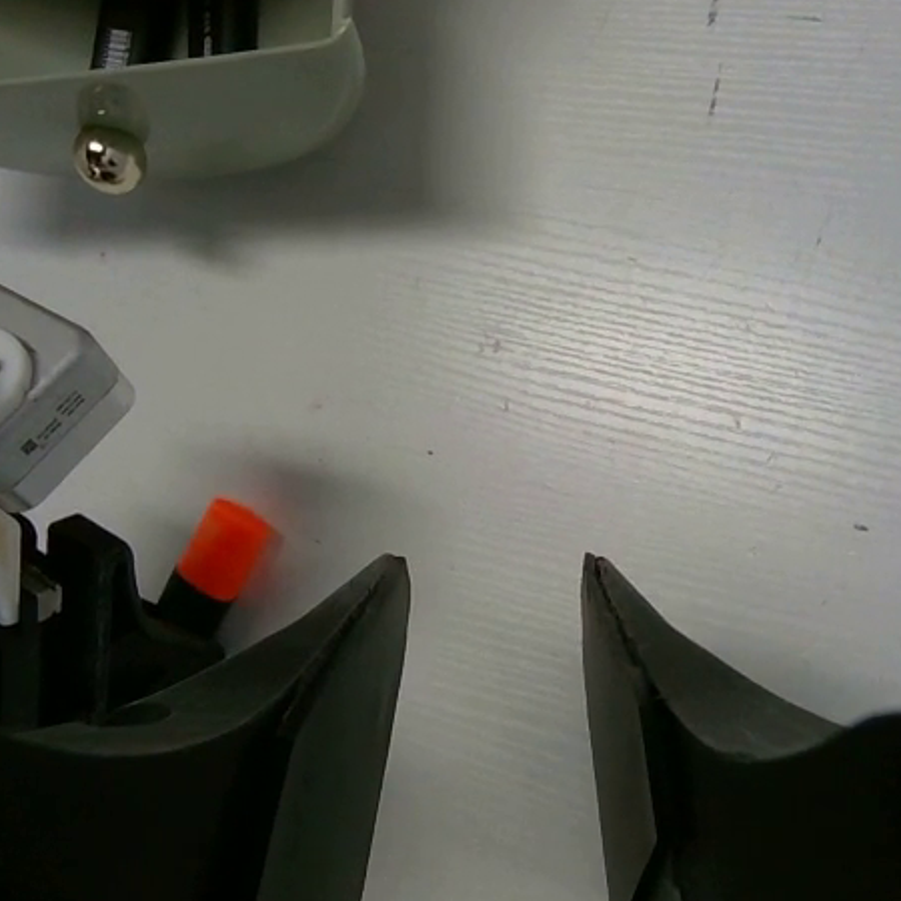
Question: Does the end effector have to travel left to line up with the small round knob? True or false?
Answer: True.

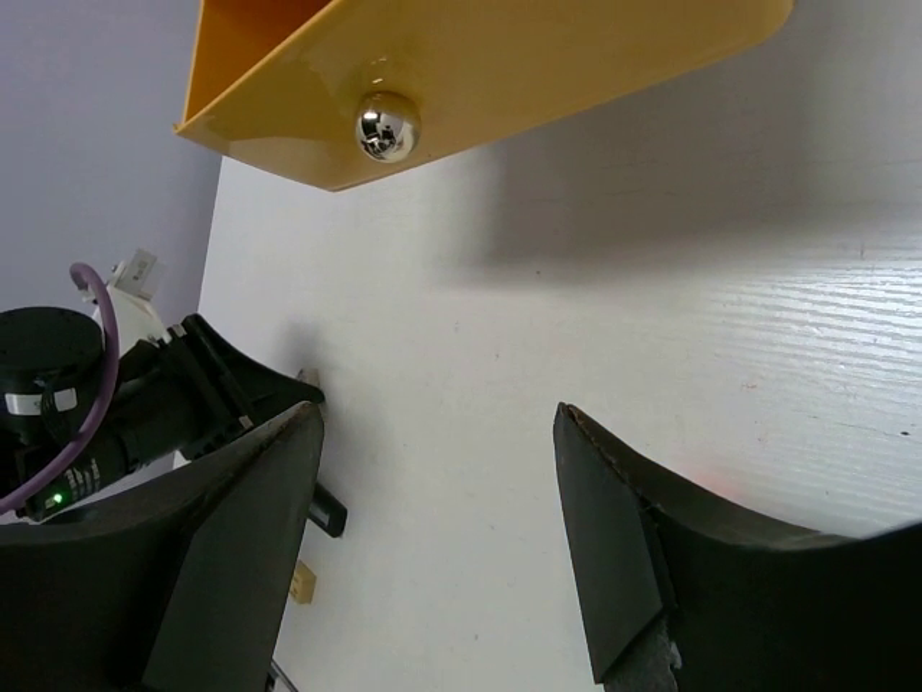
Question: Does the end effector have to travel left to line up with the shiny round knob? True or false?
Answer: True.

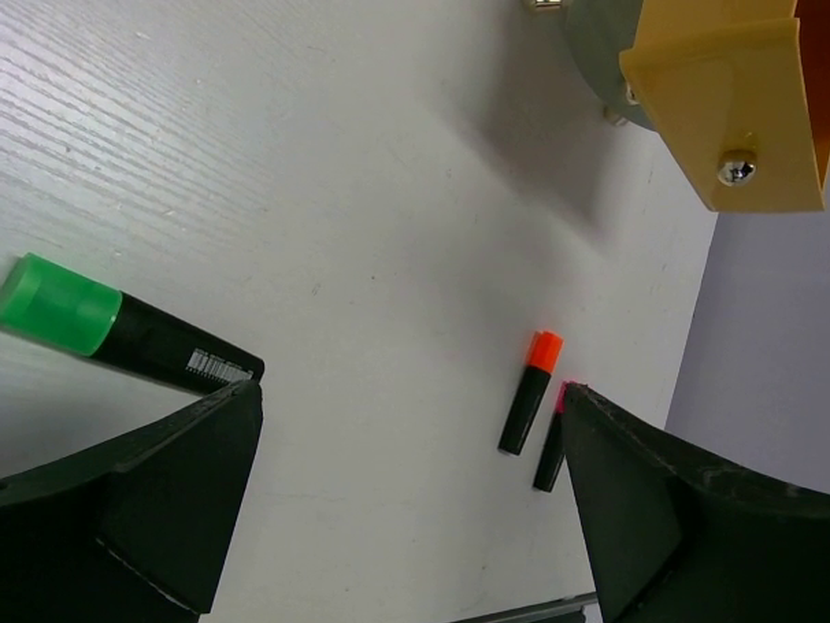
Question: Does the end effector have to travel left to line up with the green-capped black highlighter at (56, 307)? True or false?
Answer: True.

